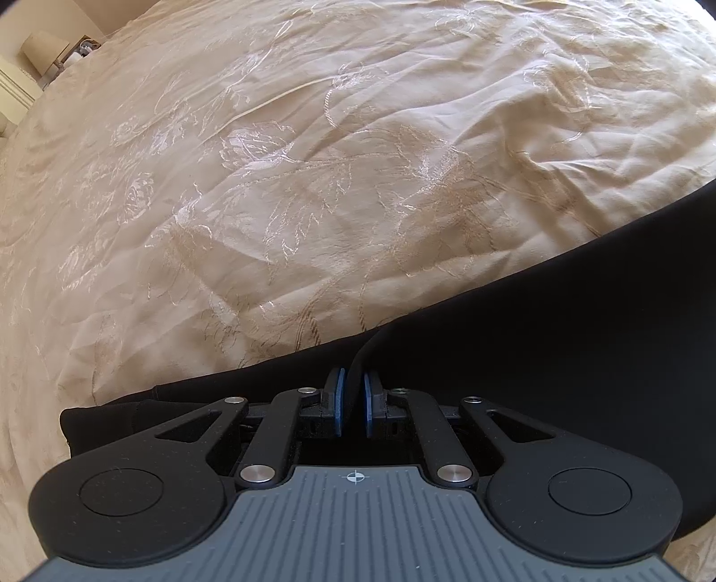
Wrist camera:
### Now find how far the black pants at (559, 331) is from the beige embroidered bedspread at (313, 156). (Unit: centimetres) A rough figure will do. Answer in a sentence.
distance from the beige embroidered bedspread at (313, 156) to the black pants at (559, 331) is roughly 15 cm

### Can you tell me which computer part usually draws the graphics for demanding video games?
The graphics card (GPU)

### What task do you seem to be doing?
I seem to be gripping a black garment on a bed, perhaps to fold or move it.

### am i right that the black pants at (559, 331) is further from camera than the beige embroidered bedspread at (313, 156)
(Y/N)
N

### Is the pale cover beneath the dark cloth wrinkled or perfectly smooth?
Wrinkled

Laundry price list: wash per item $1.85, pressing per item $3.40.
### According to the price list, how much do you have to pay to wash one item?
$1.85 per item

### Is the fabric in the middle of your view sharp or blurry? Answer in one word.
Sharp

